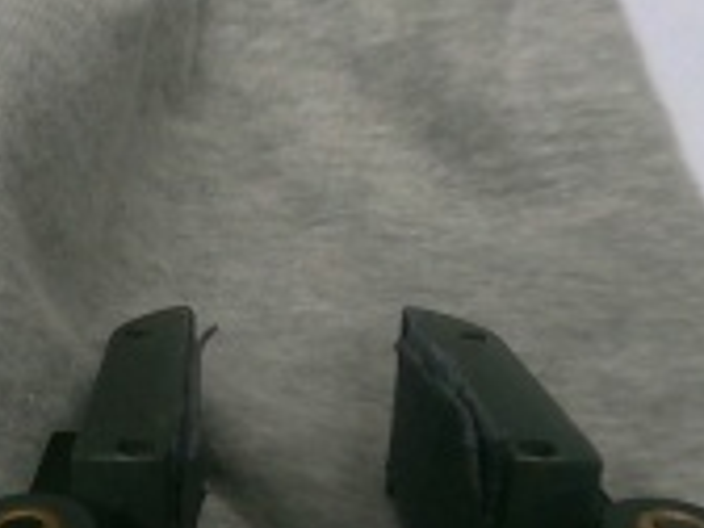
Q1. Identify the one closer to the camera: pixel (144, 295) or pixel (517, 383).
A1. pixel (517, 383)

Q2. nearer the camera? pixel (312, 454) or pixel (605, 220)
A2. pixel (312, 454)

Q3. Pixel (412, 295) — depth?
A3. 0.110 m

Q4. Any idea how far pixel (144, 295) is from pixel (312, 454)?
A4. 0.029 m

Q5. So how far away from us is pixel (416, 479) in this picture?
A5. 0.089 m

Q6. How much distance lies between pixel (412, 295) and pixel (48, 341), point to point?
A6. 0.043 m

